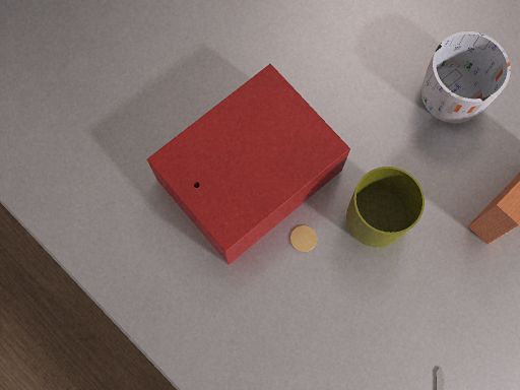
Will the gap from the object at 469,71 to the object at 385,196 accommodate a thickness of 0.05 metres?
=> Yes
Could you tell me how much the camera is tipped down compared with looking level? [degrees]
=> Around 74°
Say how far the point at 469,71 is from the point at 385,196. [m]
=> Around 0.13 metres
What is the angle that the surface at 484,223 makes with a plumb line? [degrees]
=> Around 0°
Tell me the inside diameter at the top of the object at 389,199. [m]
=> Around 0.05 metres
